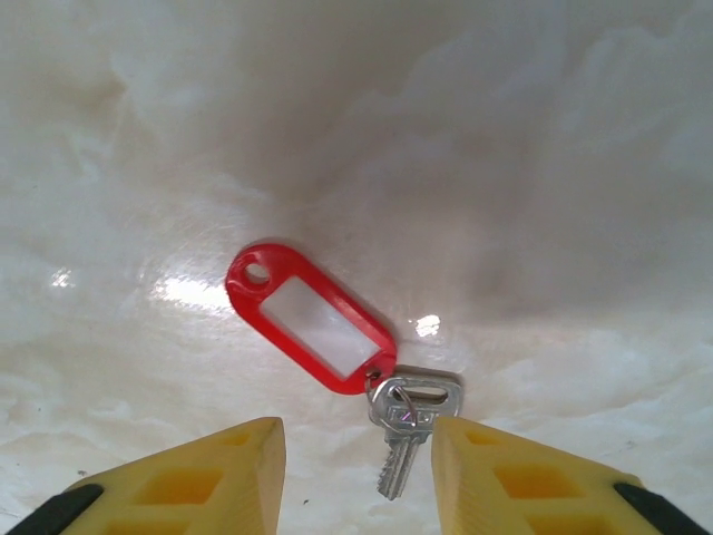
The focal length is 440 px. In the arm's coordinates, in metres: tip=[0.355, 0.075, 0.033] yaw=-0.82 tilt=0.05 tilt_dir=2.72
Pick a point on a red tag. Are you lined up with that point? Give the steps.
Red tag: pixel (312, 318)
Spot straight below the gripper: (362, 366)
Offset right in the image ~ -0.013 m
Offset up in the image ~ 0.015 m
Image right, in the arm's axes = (cos(yaw), sin(yaw)) = (cos(-0.82), sin(-0.82)) = (0.682, -0.731)
Image up, in the arm's axes = (-sin(yaw), cos(yaw)) = (0.731, 0.682)
Move = offset right * image right + offset up * image up = -0.013 * (0.682, -0.731) + 0.015 * (0.731, 0.682) = (0.002, 0.020) m
Target = tip + move = (0.355, 0.075) + (0.002, 0.020) = (0.357, 0.095) m
Length of the move = sqrt(0.002**2 + 0.020**2) = 0.02010 m
Lined up (within 0.02 m)? 0.02010 >= 0.02, so no
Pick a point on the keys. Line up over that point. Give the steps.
Keys: pixel (408, 424)
Spot straight below the gripper: (362, 366)
Offset right in the image ~ 0.013 m
Offset up in the image ~ -0.023 m
Image right, in the arm's axes = (cos(yaw), sin(yaw)) = (cos(-0.82), sin(-0.82)) = (0.682, -0.731)
Image up, in the arm's axes = (-sin(yaw), cos(yaw)) = (0.731, 0.682)
Move = offset right * image right + offset up * image up = 0.013 * (0.682, -0.731) + (-0.023) * (0.731, 0.682) = (-0.008, -0.025) m
Target = tip + move = (0.355, 0.075) + (-0.008, -0.025) = (0.347, 0.050) m
Length of the move = sqrt((-0.008)**2 + (-0.025)**2) = 0.026 m
Lined up before moving (within 0.02 m)? 0.026 >= 0.02, so no
